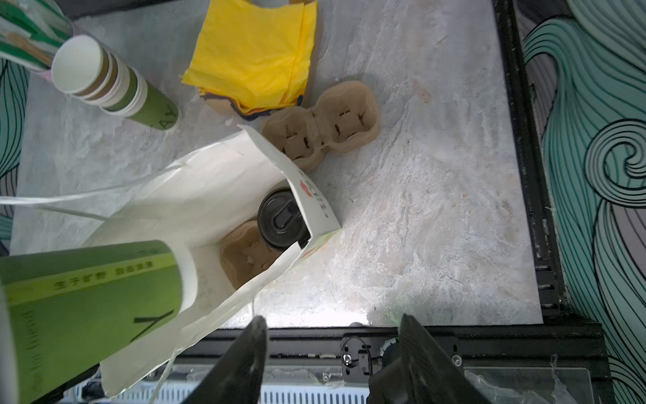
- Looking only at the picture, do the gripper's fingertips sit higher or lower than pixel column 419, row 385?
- Higher
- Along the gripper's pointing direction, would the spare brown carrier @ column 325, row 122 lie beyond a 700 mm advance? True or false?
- False
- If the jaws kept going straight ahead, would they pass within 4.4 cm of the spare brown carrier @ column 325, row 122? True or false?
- True
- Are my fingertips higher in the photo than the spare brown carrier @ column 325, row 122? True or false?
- False
